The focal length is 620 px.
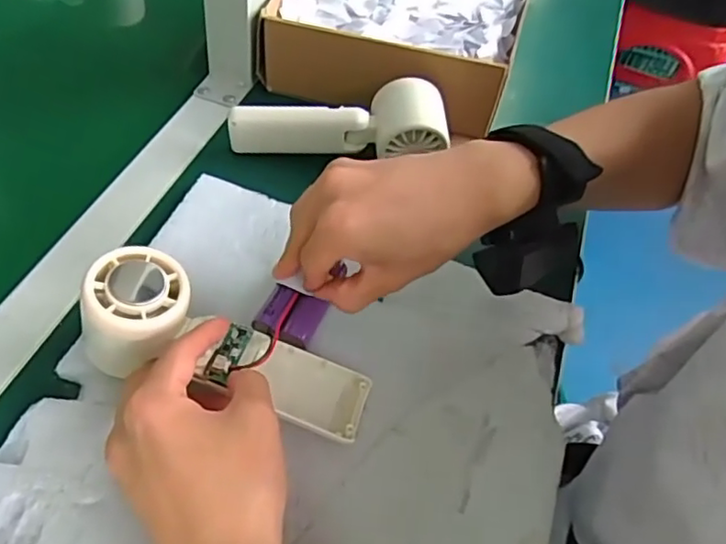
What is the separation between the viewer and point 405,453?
350 millimetres

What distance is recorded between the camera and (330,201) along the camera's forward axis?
0.310 metres

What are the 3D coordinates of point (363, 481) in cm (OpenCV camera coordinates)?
(-0.1, 11.1, 34.0)

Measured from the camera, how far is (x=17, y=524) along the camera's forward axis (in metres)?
0.297

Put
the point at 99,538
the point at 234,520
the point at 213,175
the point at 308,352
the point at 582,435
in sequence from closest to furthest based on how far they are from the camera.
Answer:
the point at 234,520 < the point at 99,538 < the point at 308,352 < the point at 213,175 < the point at 582,435

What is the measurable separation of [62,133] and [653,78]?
162.2 cm

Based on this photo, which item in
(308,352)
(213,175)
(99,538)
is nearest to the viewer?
(99,538)

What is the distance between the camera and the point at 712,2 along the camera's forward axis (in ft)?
4.007

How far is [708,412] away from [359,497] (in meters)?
0.168

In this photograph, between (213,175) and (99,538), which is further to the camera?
(213,175)

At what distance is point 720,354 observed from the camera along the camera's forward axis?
0.992ft

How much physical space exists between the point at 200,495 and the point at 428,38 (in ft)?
1.357

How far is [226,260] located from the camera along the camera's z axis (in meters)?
0.406

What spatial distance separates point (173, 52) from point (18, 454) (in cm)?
55.6

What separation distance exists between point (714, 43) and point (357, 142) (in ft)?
4.026

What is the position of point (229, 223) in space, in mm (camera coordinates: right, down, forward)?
(-95, -35, 431)

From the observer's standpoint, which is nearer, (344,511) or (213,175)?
(344,511)

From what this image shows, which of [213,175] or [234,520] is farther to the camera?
[213,175]

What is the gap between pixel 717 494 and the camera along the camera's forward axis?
0.261 m

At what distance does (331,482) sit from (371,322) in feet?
0.337

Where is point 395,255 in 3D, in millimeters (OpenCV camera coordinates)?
(15, -9, 320)

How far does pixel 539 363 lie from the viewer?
0.396m

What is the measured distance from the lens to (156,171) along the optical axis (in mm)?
471
